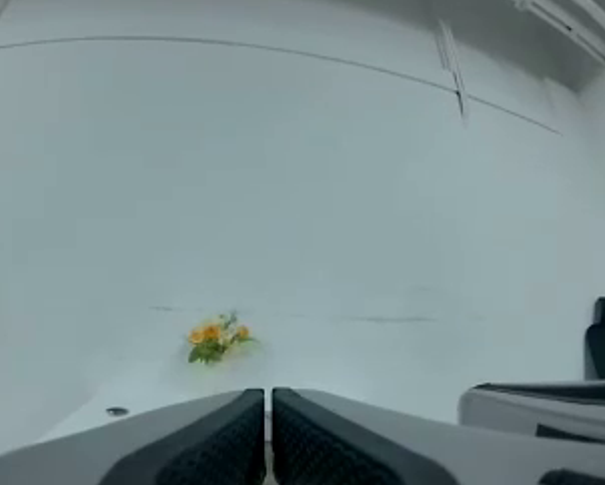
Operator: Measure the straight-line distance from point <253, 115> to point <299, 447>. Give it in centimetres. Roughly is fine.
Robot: 112
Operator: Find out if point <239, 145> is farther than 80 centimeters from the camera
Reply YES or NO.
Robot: YES
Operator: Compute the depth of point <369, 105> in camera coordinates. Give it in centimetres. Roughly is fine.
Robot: 120
